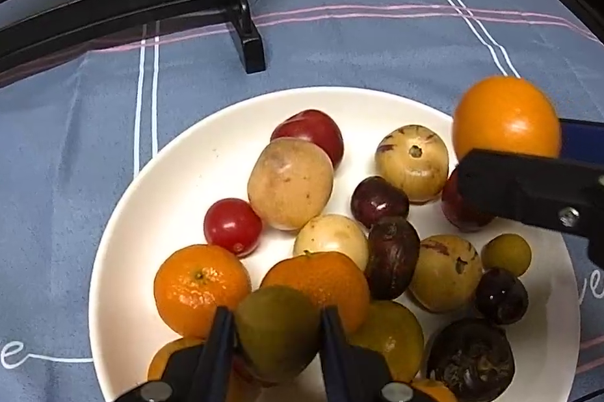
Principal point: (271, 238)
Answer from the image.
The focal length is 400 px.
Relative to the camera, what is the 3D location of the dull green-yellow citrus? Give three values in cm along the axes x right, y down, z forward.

0.1, 3.3, 10.8

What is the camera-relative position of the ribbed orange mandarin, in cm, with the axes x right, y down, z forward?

-3.1, 3.2, 16.8

